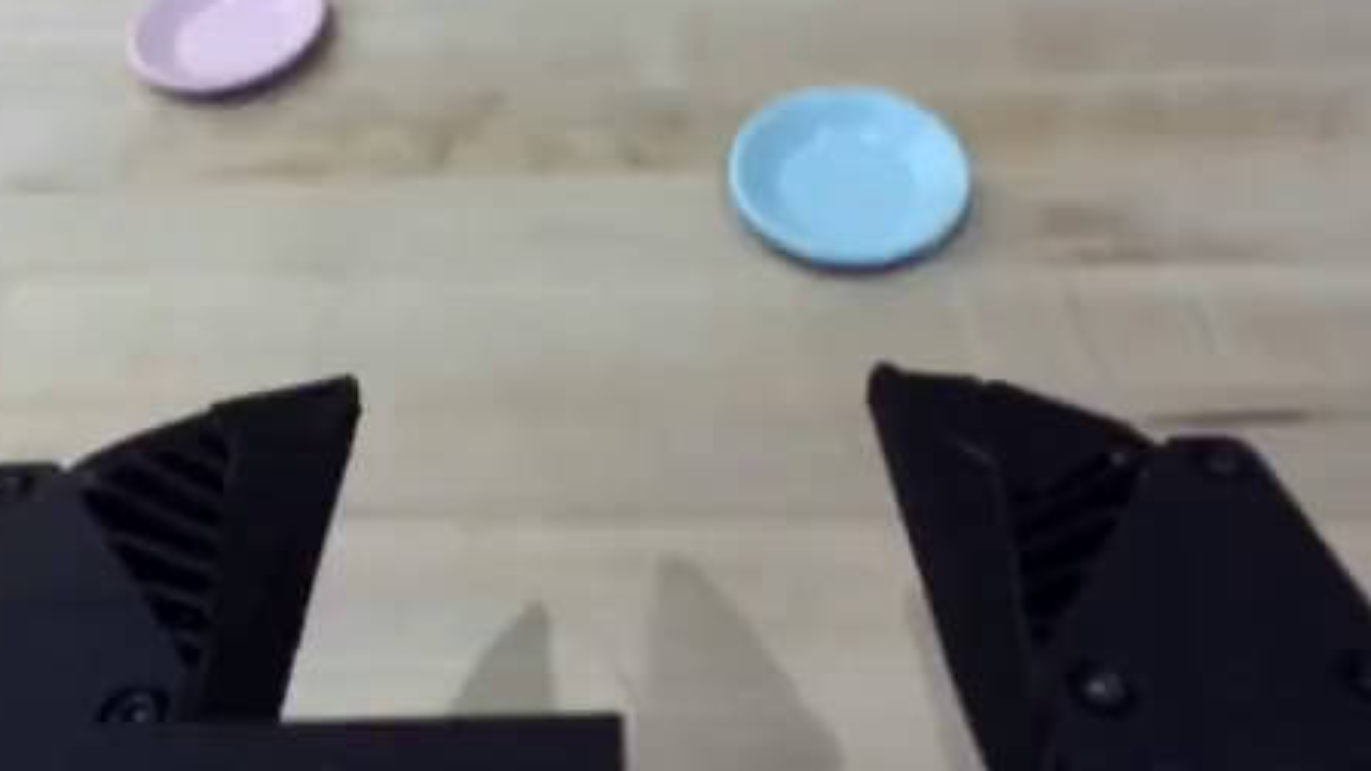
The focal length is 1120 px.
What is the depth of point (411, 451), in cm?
33.5
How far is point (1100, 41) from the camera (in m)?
0.42
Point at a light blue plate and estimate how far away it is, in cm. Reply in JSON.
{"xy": [846, 163], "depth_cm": 38.7}
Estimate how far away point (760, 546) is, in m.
0.31
